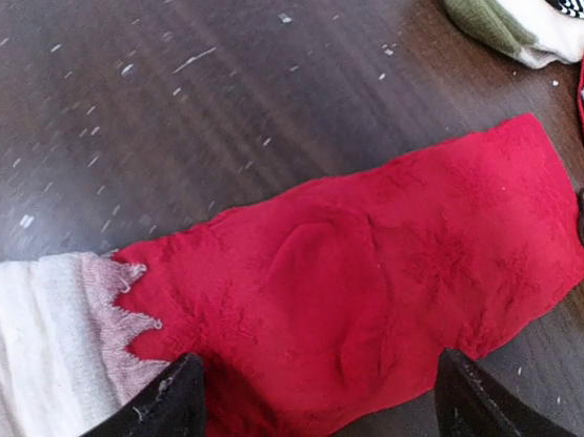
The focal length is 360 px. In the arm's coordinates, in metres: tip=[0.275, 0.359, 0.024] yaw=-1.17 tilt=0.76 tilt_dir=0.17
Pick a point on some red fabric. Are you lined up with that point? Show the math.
Red fabric: at (321, 297)
Going straight down, the gripper lands at: (318, 372)
Gap right in the image ~ 0.001 m
Gap up in the image ~ 0.023 m
Image right, in the arm's axes = (cos(yaw), sin(yaw)) = (cos(-1.17), sin(-1.17)) = (0.390, -0.921)
Image up, in the arm's axes = (-sin(yaw), cos(yaw)) = (0.921, 0.390)
Move = gap right * image right + gap up * image up = 0.001 * (0.390, -0.921) + 0.023 * (0.921, 0.390) = (0.022, 0.008) m
New position = tip + move = (0.275, 0.359) + (0.022, 0.008) = (0.297, 0.367) m
Distance to move = sqrt(0.022**2 + 0.008**2) = 0.023 m
Lined up (within 0.02 m)? 0.023 >= 0.02, so no
